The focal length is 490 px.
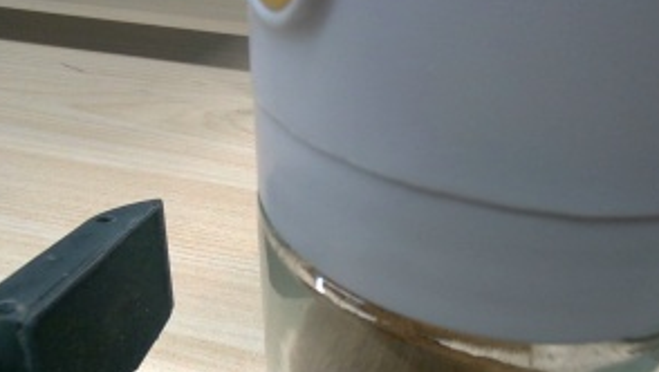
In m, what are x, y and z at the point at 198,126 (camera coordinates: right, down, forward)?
(-0.097, -0.044, 0.370)

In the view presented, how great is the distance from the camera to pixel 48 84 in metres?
0.426

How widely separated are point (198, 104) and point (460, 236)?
1.248 feet

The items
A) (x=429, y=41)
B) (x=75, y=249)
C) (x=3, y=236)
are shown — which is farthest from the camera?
(x=3, y=236)

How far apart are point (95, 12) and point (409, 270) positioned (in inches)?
27.19

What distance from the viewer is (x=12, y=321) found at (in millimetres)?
58

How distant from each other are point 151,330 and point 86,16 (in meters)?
0.627

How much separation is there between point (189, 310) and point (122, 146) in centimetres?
16.6

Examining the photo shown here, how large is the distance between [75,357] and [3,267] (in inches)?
8.26

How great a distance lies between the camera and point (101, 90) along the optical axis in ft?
1.373

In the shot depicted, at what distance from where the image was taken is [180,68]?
471mm

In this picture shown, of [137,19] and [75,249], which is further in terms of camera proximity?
[137,19]

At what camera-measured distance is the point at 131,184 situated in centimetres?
30.1

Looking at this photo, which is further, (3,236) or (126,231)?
(3,236)

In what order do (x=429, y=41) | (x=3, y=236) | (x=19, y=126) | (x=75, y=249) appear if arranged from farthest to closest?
(x=19, y=126)
(x=3, y=236)
(x=75, y=249)
(x=429, y=41)

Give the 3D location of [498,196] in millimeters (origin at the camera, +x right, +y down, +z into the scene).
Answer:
(16, 1, 47)

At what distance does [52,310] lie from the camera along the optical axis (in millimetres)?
63

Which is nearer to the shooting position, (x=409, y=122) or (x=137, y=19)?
(x=409, y=122)

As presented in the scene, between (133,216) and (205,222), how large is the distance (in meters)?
0.192

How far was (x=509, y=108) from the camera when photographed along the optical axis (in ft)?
0.138

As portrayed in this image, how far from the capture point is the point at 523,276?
51mm

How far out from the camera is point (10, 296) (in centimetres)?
6.2

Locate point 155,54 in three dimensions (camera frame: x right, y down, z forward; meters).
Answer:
(-0.174, -0.132, 0.500)
